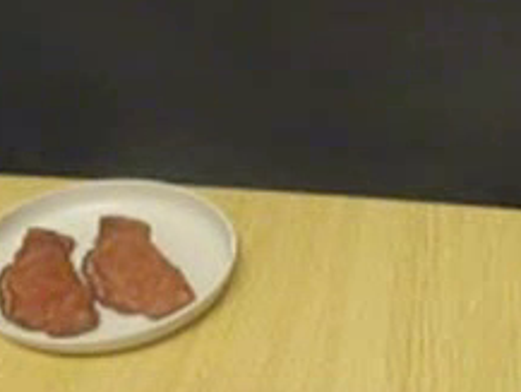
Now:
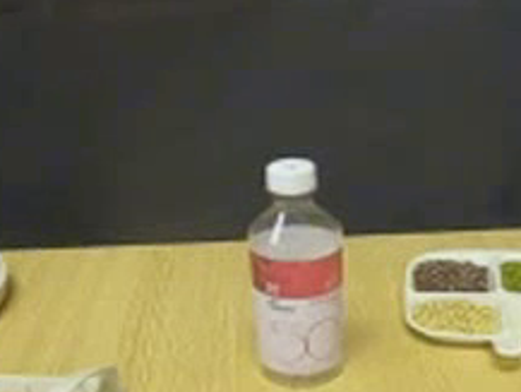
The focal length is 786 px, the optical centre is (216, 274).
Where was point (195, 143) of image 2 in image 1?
[483, 81]
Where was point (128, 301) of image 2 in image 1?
[388, 298]
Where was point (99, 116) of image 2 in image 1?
[364, 35]
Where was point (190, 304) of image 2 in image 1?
[468, 309]
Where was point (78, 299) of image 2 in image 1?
[322, 287]
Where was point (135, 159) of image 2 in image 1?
[402, 93]
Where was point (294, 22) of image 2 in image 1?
out of view
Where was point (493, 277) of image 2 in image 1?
out of view
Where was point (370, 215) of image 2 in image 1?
out of view
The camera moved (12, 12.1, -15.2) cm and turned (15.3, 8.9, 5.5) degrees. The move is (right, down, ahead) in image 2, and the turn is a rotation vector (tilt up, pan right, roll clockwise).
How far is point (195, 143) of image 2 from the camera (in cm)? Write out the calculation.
Match in image 1: (483, 81)
Lens distortion: too large to triangulate
Depth by eye ≈ 74.1 cm
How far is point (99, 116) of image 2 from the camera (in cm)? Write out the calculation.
Match in image 1: (364, 35)
Lens distortion: too large to triangulate
Depth by eye ≈ 73.5 cm
